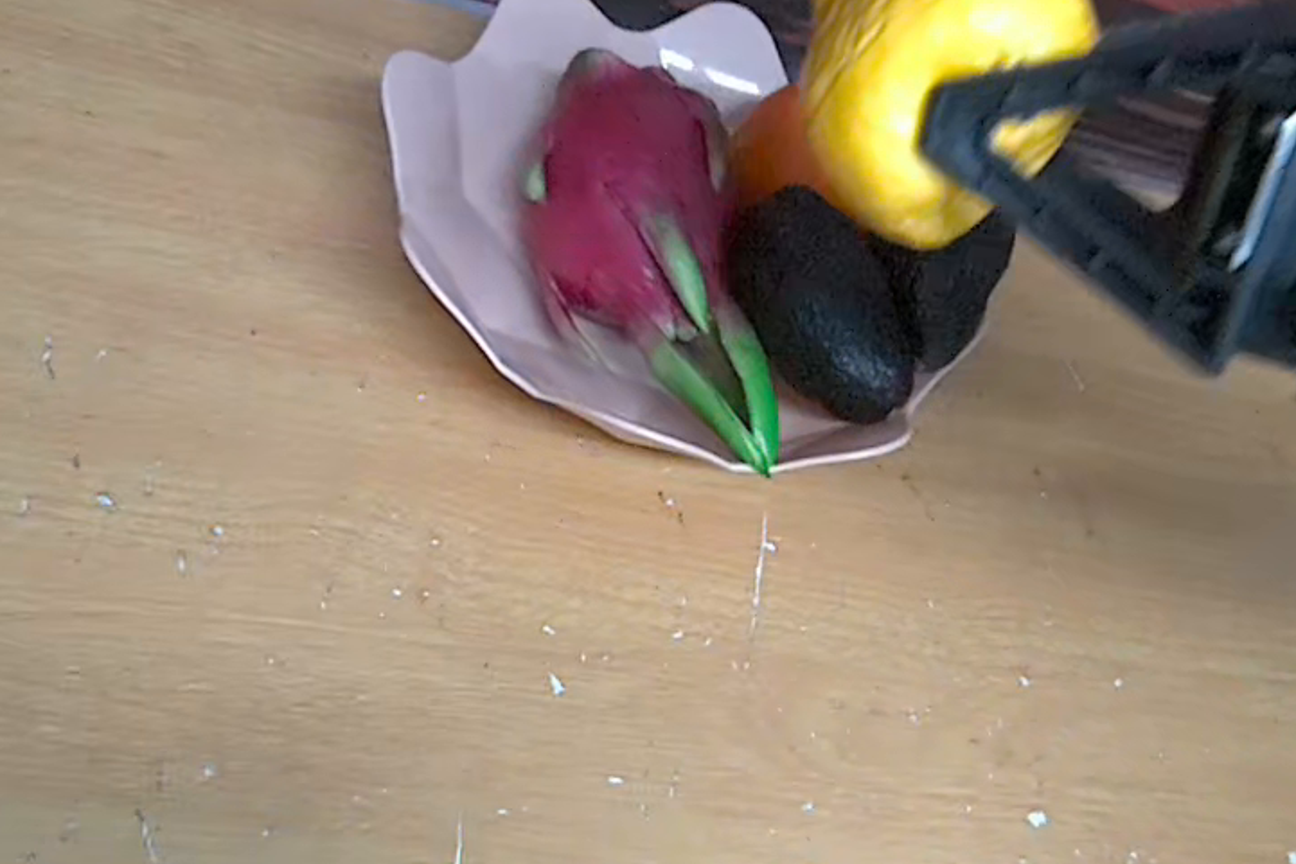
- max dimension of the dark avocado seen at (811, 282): 84 millimeters.
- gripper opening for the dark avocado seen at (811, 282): 50 millimeters.
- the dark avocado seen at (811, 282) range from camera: 425 millimeters.
